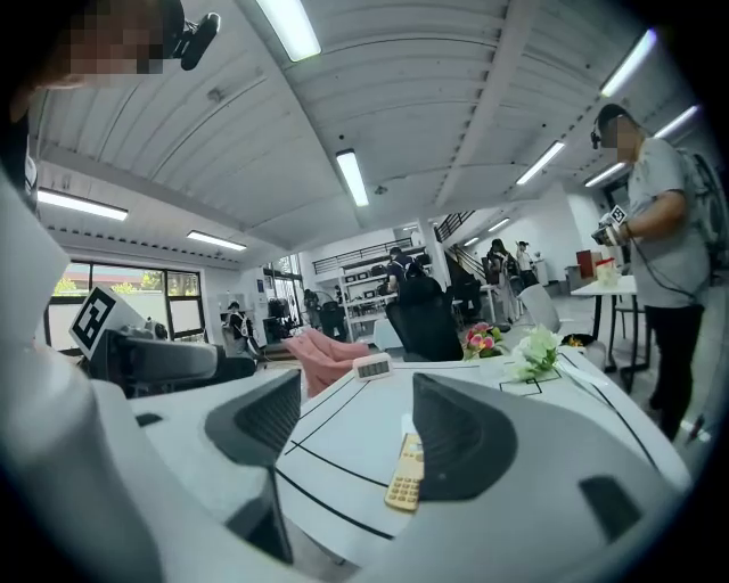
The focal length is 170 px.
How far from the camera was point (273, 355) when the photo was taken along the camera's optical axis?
3.839m

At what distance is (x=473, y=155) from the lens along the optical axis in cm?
197.9

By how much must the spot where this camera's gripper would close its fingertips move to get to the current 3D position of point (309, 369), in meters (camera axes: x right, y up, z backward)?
(-0.382, -0.601, -1.253)

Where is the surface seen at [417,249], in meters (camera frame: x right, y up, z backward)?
(1.317, 0.899, -3.487)

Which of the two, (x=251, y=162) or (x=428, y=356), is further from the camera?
(x=251, y=162)

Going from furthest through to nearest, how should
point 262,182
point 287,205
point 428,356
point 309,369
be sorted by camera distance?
point 287,205
point 262,182
point 309,369
point 428,356

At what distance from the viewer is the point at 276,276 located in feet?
13.503

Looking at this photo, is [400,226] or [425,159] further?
[400,226]

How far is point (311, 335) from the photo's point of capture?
1.852 m

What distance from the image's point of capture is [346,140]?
5.385 ft

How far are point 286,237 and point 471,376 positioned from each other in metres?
4.047

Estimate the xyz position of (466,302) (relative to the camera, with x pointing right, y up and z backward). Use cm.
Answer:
(210.1, -19.3, -293.2)

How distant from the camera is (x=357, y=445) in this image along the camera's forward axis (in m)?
0.282

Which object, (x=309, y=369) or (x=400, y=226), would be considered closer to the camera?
(x=309, y=369)

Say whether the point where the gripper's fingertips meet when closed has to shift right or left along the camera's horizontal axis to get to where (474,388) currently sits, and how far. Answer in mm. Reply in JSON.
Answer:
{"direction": "right", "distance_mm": 60}

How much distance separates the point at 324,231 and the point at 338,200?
3.866 feet

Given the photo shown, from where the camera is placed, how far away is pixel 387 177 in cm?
245.7

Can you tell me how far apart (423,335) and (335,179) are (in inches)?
92.20

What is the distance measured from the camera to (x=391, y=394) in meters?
0.451

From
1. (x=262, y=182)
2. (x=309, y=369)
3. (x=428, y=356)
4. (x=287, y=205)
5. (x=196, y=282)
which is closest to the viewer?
(x=428, y=356)

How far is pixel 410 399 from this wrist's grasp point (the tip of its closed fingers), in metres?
0.410

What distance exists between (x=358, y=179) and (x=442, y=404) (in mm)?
2370

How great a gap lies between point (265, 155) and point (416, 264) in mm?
2200

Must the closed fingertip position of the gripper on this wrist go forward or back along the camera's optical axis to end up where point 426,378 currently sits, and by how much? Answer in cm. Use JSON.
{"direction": "back", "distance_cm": 2.6}

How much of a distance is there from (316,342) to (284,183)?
84.01 inches

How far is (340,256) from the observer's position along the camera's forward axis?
13.033ft

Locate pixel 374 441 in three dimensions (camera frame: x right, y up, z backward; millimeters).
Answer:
(38, -305, -286)
